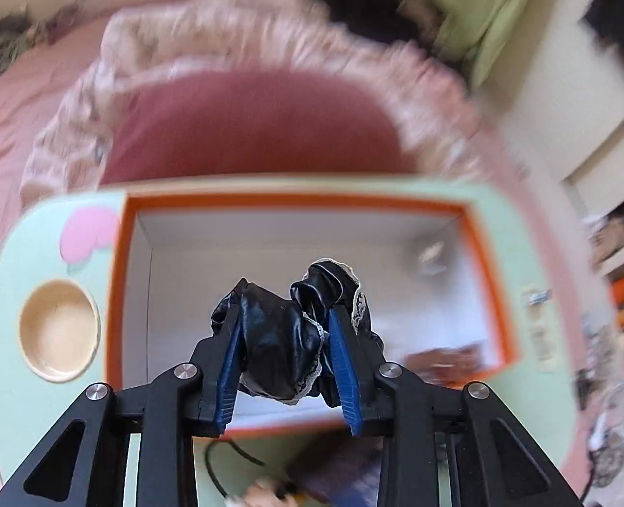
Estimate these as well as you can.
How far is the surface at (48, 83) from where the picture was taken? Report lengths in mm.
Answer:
454 mm
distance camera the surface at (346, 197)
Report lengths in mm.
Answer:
190 mm
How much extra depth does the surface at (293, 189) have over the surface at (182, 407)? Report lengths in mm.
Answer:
112 mm
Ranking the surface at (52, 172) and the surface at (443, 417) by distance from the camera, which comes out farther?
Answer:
the surface at (52, 172)
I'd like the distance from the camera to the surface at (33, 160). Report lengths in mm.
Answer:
335 mm
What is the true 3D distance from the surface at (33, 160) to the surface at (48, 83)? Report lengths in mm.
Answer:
358 mm
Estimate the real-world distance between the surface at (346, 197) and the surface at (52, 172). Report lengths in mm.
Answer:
476 mm
